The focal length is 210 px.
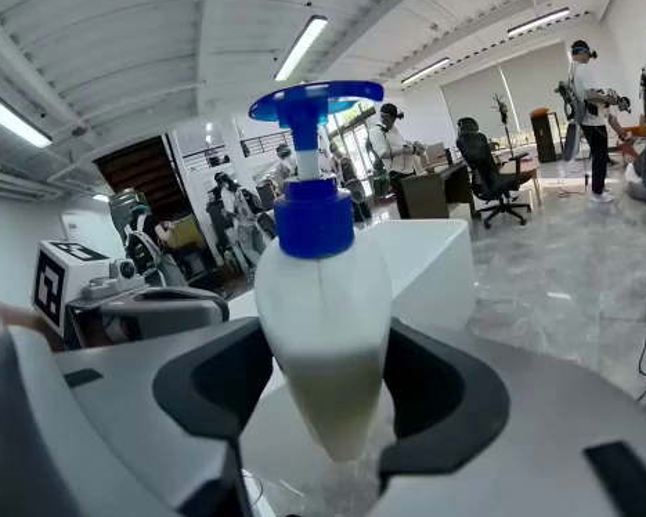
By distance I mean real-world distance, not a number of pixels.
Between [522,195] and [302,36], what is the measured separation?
3.430m

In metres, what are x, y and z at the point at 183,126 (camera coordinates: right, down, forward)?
(-2.349, -2.066, 2.650)

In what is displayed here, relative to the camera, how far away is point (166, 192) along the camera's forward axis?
3442mm

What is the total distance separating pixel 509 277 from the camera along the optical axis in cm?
122.3

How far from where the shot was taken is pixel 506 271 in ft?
4.191

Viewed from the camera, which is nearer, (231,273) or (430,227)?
(430,227)

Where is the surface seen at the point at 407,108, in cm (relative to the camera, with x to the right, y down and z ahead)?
(266.1, -462.0, 518.7)

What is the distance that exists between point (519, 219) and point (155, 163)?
572.1 cm

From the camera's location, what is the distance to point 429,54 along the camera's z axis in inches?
98.48

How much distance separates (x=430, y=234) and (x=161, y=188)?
456.4 centimetres

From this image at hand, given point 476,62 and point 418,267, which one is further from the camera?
point 476,62

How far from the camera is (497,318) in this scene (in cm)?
102.2

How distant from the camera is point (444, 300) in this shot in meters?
0.924

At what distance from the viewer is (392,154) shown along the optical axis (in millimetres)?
2049

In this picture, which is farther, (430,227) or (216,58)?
(216,58)

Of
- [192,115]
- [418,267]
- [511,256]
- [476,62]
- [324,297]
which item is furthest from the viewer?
[476,62]

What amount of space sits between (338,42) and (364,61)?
3.508 ft

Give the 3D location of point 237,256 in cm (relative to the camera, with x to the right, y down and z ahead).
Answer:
(-126.0, -0.7, 299.4)

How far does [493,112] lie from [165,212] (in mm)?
7935

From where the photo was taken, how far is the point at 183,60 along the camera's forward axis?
1481 millimetres

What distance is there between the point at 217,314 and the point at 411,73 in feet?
18.954

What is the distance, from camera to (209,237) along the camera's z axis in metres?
3.343

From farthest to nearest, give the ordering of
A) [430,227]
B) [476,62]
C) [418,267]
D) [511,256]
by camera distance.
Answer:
[476,62], [511,256], [430,227], [418,267]
